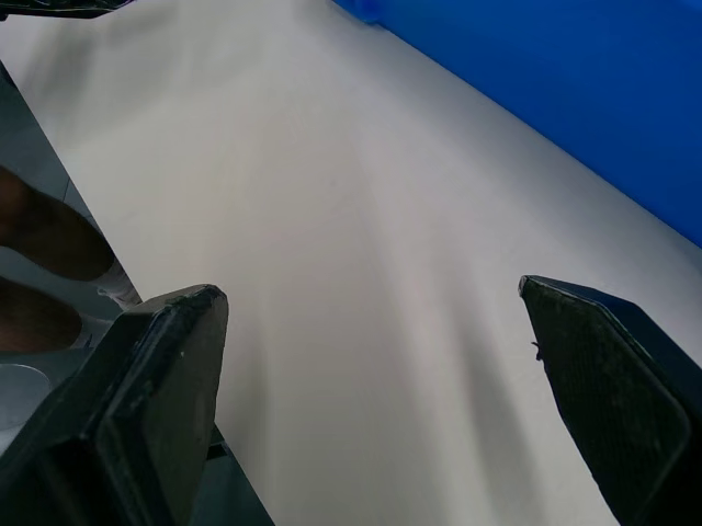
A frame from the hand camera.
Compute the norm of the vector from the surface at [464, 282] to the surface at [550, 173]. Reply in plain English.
About 60 mm, straight-line.
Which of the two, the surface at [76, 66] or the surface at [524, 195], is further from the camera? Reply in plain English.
Farther: the surface at [76, 66]
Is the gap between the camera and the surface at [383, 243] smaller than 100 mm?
No
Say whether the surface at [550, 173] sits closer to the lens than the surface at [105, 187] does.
Yes
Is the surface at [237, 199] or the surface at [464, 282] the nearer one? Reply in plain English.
The surface at [464, 282] is closer.
